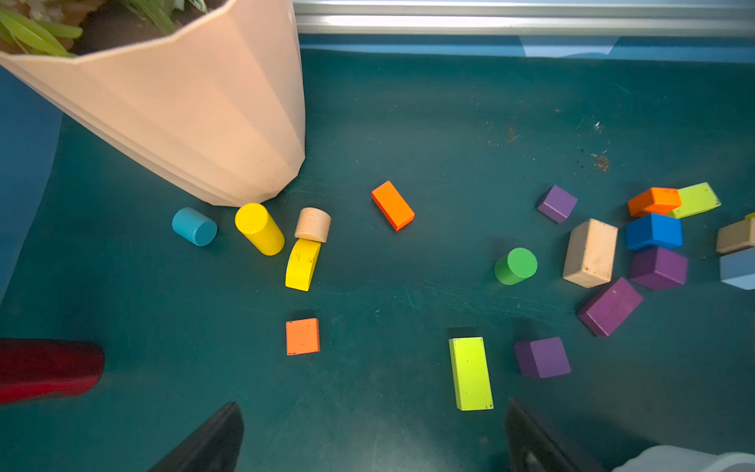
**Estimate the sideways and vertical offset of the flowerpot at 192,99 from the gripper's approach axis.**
10.9 cm to the left, then 9.5 cm up

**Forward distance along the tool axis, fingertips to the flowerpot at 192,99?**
about 12.0 cm

